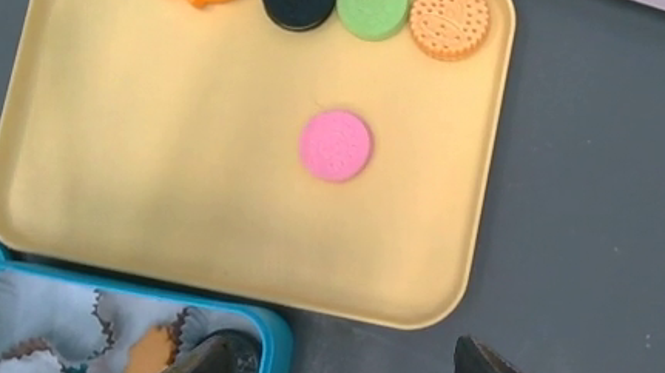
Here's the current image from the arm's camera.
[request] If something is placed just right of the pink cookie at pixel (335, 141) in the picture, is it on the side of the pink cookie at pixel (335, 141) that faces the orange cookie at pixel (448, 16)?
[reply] yes
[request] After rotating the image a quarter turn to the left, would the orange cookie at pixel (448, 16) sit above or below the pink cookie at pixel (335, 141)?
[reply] above
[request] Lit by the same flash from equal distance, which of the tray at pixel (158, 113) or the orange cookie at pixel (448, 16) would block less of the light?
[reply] the orange cookie
